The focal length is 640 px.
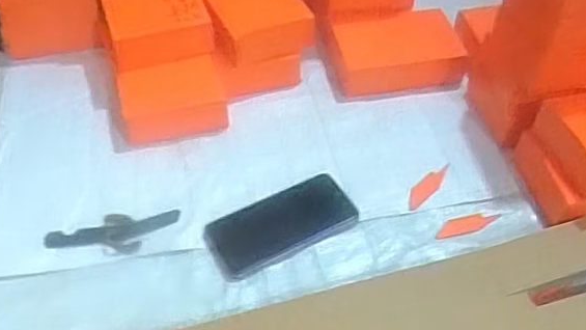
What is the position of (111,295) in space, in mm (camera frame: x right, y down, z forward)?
(-186, 133, 667)

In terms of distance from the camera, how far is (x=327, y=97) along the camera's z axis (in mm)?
862

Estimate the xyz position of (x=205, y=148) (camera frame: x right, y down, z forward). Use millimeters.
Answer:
(-109, -20, 807)

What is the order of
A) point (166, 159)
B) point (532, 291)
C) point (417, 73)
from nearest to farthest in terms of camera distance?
1. point (532, 291)
2. point (166, 159)
3. point (417, 73)

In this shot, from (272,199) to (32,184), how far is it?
0.287 m

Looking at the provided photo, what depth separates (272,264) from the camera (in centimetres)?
68.2

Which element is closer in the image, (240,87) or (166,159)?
(166,159)

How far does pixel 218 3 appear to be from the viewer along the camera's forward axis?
0.939 meters

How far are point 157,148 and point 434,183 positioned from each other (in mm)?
344

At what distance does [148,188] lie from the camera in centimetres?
75.0

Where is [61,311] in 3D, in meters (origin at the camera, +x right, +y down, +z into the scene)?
(-0.232, 0.147, 0.653)

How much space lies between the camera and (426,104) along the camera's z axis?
87.4 centimetres

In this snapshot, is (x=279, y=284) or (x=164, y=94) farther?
(x=164, y=94)

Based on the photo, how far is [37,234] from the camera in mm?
710

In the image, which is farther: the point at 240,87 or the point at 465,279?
the point at 240,87

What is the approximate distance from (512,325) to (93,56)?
662 mm

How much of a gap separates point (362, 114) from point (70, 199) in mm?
380

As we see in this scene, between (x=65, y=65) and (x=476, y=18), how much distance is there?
600 millimetres

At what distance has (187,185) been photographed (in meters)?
0.754

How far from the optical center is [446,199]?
75.2cm

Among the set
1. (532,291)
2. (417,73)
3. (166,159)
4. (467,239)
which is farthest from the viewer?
(417,73)

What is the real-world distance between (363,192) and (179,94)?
30.7cm

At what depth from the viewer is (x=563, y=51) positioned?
27.73 inches
